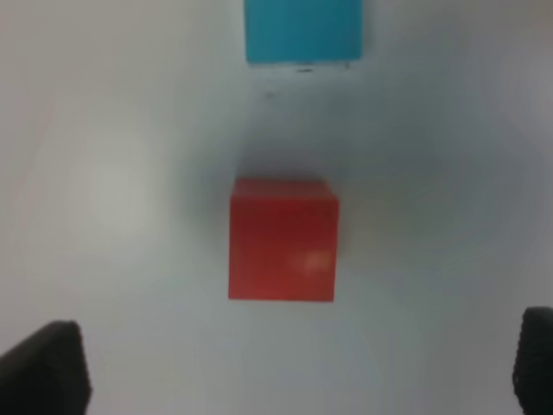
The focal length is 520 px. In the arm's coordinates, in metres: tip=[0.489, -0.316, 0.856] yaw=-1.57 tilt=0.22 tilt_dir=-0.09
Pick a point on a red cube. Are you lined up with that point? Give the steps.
Red cube: pixel (283, 239)
Where the gripper would land: (282, 255)
Gap right in the picture ≈ 0.001 m
Gap up in the picture ≈ 0.006 m
Picture right, in the arm's axes = (cos(yaw), sin(yaw)) = (cos(-1.57), sin(-1.57)) = (0.001, -1.000)
Picture up, in the arm's axes = (-sin(yaw), cos(yaw)) = (1.000, 0.001)
Move = gap right × picture right + gap up × picture up = 0.001 × (0.001, -1.000) + 0.006 × (1.000, 0.001) = (0.006, -0.001) m
Goal = tip + move = (0.489, -0.316) + (0.006, -0.001) = (0.495, -0.317) m
Distance to move = √(0.006² + (-0.001)²) = 0.006 m
Lined up (within 0.02 m)? 0.006 < 0.02, so yes
